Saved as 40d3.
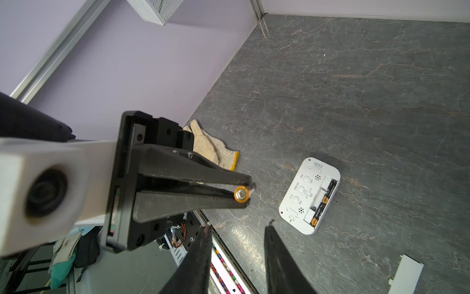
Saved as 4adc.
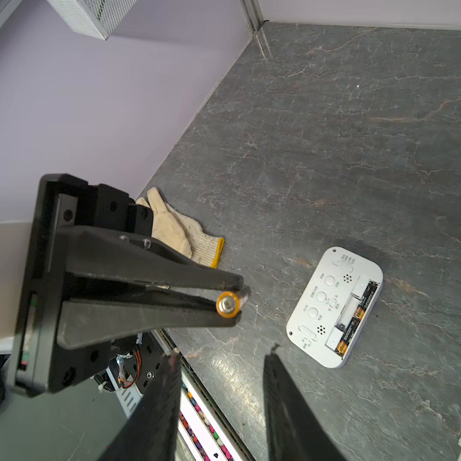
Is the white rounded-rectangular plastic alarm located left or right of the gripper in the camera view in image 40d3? Right.
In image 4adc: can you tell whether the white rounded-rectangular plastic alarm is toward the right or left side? Right.
